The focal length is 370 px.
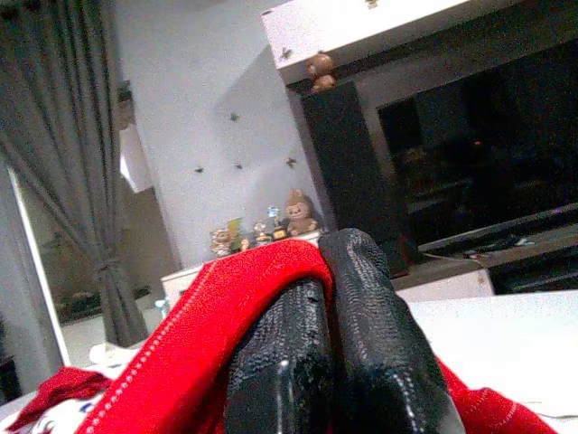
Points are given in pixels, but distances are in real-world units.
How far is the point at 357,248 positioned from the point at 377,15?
1414 mm

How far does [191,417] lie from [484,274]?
1200mm

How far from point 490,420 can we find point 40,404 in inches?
33.03

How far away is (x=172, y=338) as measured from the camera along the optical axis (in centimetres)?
6.5

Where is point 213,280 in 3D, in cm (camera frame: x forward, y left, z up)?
(7.3, 1.5, -1.4)

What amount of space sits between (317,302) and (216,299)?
0.062ft

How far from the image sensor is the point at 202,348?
0.063m

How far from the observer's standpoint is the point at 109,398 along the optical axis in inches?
2.37

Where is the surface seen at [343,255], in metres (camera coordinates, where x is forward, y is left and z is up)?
(0.080, -0.012, -0.009)

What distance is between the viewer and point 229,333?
63mm

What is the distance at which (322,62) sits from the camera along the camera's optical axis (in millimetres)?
1306

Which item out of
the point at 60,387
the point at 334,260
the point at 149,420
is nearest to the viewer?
the point at 149,420

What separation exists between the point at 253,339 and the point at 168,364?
15 mm

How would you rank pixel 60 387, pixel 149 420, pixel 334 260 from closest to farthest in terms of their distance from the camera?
pixel 149 420 → pixel 334 260 → pixel 60 387

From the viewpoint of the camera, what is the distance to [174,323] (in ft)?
0.221

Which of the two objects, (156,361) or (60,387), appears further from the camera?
(60,387)

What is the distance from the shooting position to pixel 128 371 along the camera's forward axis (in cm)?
6.3

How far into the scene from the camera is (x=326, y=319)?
0.065m

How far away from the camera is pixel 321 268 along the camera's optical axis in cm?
7.5

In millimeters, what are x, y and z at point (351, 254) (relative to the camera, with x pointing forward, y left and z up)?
(79, -14, -9)

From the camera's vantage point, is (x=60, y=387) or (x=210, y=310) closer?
(x=210, y=310)
